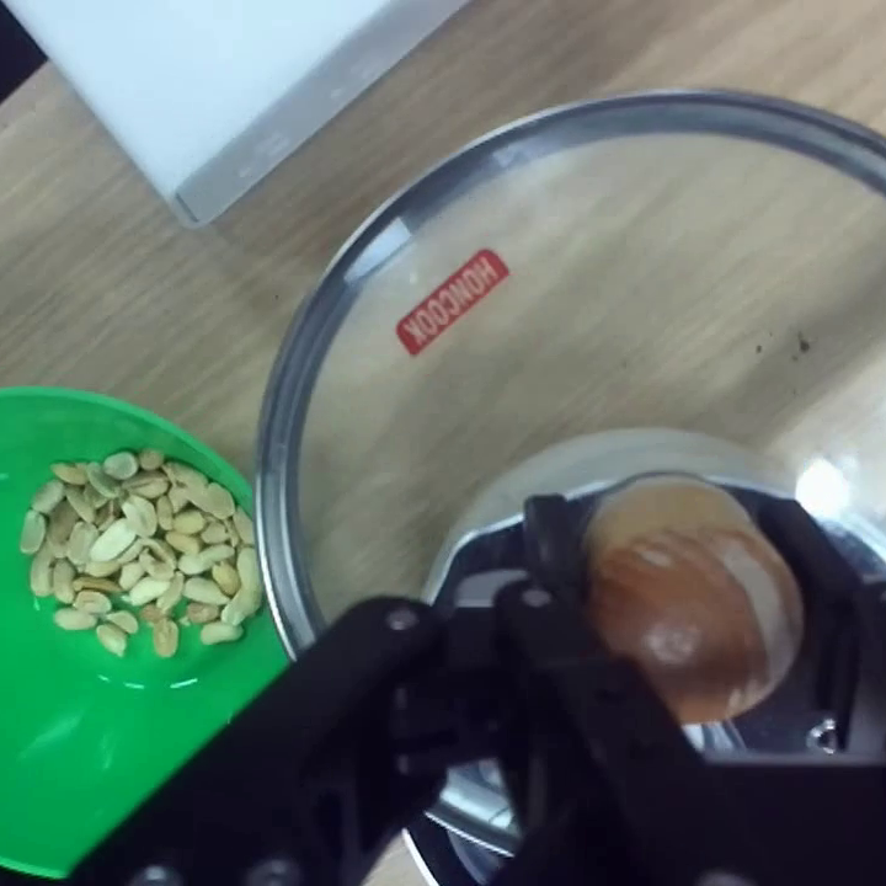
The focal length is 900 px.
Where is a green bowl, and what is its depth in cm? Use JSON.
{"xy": [19, 734], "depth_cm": 30.7}
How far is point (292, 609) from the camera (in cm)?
19.8
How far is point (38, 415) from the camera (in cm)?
27.5
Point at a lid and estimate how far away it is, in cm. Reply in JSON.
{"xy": [740, 340], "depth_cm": 29.6}
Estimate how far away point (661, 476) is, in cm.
16.2
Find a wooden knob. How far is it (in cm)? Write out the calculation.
Pixel: (697, 604)
Opposite edges: (604, 501), (777, 683)
Apparent span = √((777 − 604)² + (683 − 501)²) = 251 px
Physical span ≈ 3.9 cm
Depth = focal length × physical span ÷ apparent span = 900 × 3.9 ÷ 251 = 14.0 cm
